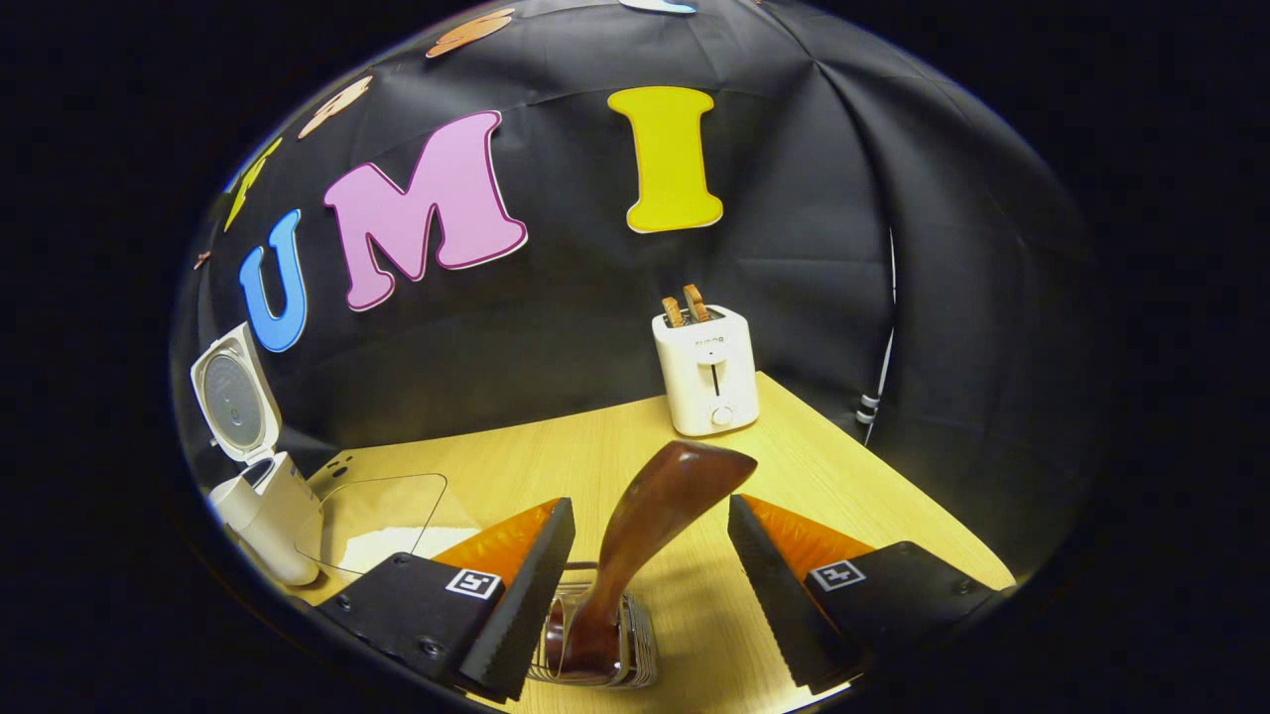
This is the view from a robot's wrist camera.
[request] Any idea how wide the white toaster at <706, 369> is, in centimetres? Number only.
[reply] 11.8
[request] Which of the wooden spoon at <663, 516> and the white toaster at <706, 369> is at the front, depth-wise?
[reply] wooden spoon
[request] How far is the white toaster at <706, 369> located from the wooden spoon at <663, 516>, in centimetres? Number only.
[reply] 31.5
